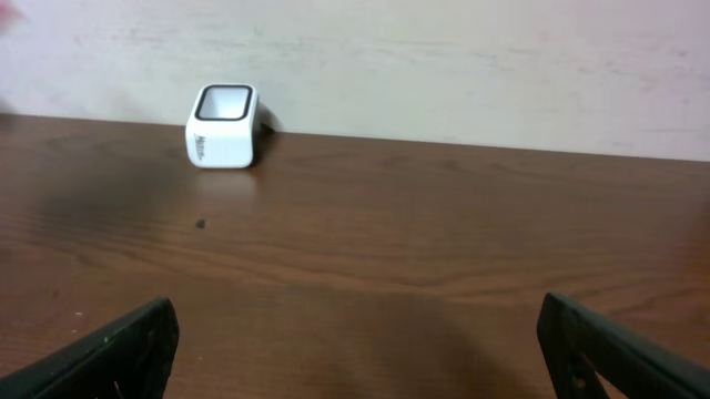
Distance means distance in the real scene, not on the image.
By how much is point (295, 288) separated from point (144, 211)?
0.702 ft

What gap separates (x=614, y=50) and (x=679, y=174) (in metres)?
0.222

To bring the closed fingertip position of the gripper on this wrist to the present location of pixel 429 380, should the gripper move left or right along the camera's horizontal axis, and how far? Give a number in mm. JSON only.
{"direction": "right", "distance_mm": 55}

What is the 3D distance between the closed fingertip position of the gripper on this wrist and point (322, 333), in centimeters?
20.0

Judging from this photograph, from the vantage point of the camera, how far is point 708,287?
34.3 centimetres

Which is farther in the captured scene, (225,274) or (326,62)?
(326,62)

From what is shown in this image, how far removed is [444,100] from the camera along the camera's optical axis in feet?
1.881

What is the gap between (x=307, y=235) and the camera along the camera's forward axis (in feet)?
1.251

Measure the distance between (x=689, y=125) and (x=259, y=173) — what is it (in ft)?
2.222

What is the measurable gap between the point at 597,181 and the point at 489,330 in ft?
1.193

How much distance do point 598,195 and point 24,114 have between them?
0.932 metres

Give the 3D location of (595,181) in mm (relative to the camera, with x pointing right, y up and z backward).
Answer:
(355, 25, -521)

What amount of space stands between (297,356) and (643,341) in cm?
23.4

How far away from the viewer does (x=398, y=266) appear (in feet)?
1.141

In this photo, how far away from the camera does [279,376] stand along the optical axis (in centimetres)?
24.9

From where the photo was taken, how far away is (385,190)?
47.0cm

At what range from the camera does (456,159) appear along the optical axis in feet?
1.836

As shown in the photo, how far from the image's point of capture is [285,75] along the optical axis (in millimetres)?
568

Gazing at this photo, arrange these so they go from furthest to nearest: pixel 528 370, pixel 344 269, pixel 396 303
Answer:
pixel 344 269
pixel 396 303
pixel 528 370

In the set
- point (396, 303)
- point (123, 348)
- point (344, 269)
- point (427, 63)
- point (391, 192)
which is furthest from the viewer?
point (427, 63)

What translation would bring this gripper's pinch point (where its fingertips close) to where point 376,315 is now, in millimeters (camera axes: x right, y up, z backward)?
(21, -62, -203)

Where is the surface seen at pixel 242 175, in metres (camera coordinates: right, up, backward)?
(-0.147, 0.030, -0.484)

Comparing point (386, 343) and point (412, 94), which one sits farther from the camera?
point (412, 94)

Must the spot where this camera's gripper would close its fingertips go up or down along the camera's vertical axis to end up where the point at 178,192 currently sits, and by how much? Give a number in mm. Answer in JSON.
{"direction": "up", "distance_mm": 42}

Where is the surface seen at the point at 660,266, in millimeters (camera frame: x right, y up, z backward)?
(318, -70, -366)

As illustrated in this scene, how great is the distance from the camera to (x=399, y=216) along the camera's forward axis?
0.419m

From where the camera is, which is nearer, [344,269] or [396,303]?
[396,303]
